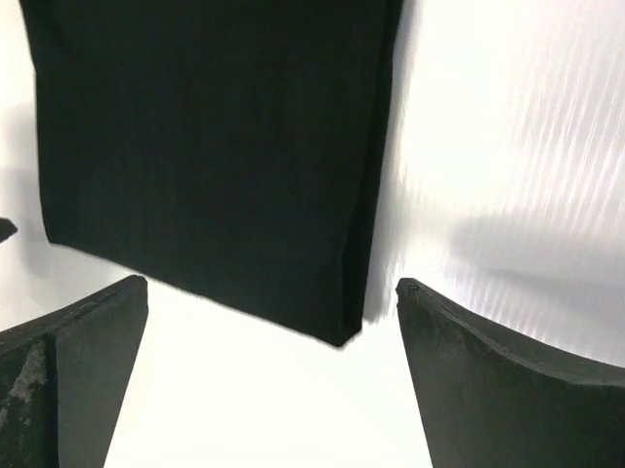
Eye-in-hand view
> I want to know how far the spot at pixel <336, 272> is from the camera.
184 millimeters from the camera.
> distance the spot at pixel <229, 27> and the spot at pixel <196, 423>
The distance is about 234 millimeters.
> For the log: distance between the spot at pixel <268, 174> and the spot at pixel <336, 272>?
Around 55 millimeters.
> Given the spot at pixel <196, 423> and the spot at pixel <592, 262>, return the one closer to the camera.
The spot at pixel <592, 262> is closer to the camera.
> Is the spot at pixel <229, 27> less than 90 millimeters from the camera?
No
